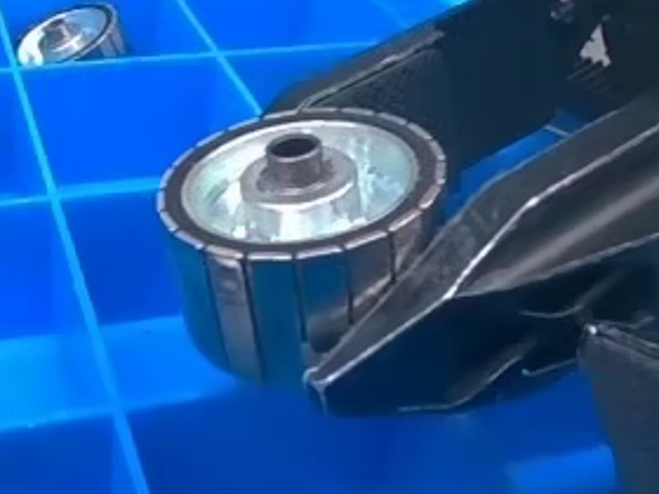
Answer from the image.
Pixel 260,481 has a depth from the camera of 158 millimeters.
From where the picture was taken, pixel 361,22 is about 270 millimeters away.
The distance of pixel 474,398 from pixel 260,481 is about 56 millimeters.
